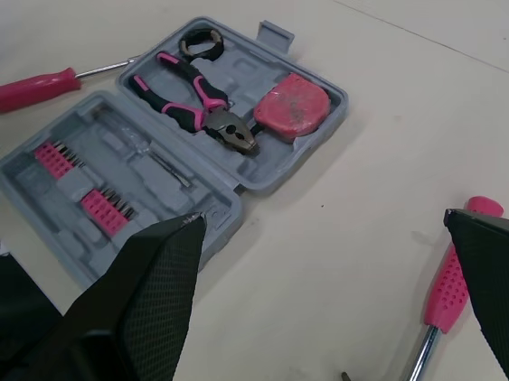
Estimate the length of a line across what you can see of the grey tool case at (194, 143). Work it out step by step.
True size ≈ 25.0 cm
Edges: (53, 249), (300, 66)
Size in the image = √((300 - 53)² + (249 - 66)²) = 307 px
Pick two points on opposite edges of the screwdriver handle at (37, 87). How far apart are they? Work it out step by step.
True size ≈ 2.4 cm
Edges: (34, 77), (41, 101)
Size in the image = √((41 - 34)² + (101 - 77)²) = 25 px
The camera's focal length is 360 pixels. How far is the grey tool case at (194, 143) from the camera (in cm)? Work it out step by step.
Depth = focal length · true size / size in the image = 360 · 25.0 / 307 = 29.3 cm
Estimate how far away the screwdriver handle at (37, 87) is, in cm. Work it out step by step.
Depth = focal length · true size / size in the image = 360 · 2.4 / 25 = 34.6 cm
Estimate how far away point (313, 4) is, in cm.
39.5
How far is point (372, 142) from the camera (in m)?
0.298
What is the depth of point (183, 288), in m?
0.083
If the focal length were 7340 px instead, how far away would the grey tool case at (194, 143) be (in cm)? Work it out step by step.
Depth = focal length · true size / size in the image = 7340 · 25.0 / 307 = 597.7 cm
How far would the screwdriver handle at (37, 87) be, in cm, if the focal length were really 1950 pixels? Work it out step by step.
Depth = focal length · true size / size in the image = 1950 · 2.4 / 25 = 187.2 cm
